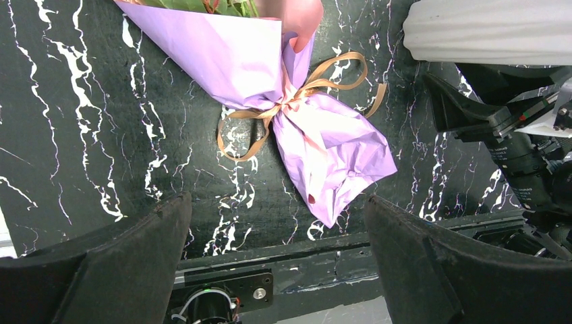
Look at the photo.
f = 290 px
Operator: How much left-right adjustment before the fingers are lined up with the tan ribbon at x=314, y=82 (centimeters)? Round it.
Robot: 4 cm right
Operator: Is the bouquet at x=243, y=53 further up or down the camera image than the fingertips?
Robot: up
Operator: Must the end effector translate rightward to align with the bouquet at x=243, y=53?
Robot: no
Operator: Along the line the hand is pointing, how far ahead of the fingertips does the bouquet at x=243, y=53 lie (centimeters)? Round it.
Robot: approx. 15 cm
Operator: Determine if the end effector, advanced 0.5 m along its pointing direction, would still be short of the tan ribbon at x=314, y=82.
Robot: no
